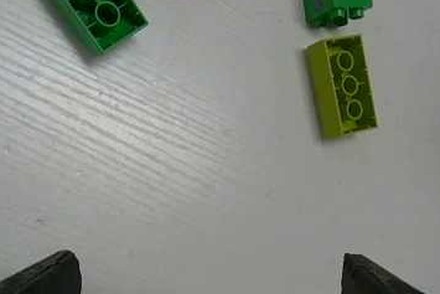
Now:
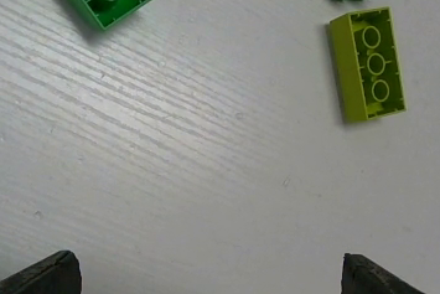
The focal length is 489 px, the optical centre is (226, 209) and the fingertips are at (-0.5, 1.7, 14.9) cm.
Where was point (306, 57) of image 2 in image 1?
[286, 79]
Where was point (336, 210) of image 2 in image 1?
[316, 219]
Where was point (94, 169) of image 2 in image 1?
[92, 180]
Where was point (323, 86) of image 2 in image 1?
[302, 105]
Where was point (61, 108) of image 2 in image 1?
[61, 123]
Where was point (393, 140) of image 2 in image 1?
[367, 155]
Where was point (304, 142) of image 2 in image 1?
[285, 156]
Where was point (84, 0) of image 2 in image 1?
[85, 26]
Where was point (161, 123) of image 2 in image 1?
[154, 138]
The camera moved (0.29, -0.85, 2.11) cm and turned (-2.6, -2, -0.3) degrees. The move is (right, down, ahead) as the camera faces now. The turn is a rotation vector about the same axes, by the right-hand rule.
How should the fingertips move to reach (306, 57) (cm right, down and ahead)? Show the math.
Match in image 1: (286, 79)
Lens distortion: small
Corrected for the turn = (286, 79) rotated by (2.6, 2, 0.3) degrees = (305, 55)
Parallax in y = 55 - 57 = -2 px, too small to triangulate
Depth by eye ~ 29.8 cm
Right of the camera = (x - centre x) * depth / focal length = (306 - 226) * 29.8 / 489 = 4.9 cm
Down from the camera = (y - centre y) * depth / focal length = (57 - 209) * 29.8 / 489 = -9.3 cm
Offset = (right, down, depth) - fingertips = (4.9, -9.3, 29.8) - (-0.5, 1.7, 14.9) = (5.4, -11.0, 14.9) cm
Between the fingers? no
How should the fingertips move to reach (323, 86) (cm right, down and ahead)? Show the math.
Match in image 1: (302, 105)
Lens distortion: small
Corrected for the turn = (302, 105) rotated by (2.6, 2, 0.3) degrees = (321, 81)
Parallax in y = 81 - 86 = -5 px, too small to triangulate
Depth by eye ~ 30.4 cm
Right of the camera = (x - centre x) * depth / focal length = (323 - 226) * 30.4 / 489 = 6.0 cm
Down from the camera = (y - centre y) * depth / focal length = (86 - 209) * 30.4 / 489 = -7.6 cm
Offset = (right, down, depth) - fingertips = (6.0, -7.6, 30.4) - (-0.5, 1.7, 14.9) = (6.5, -9.3, 15.5) cm
Between the fingers? no
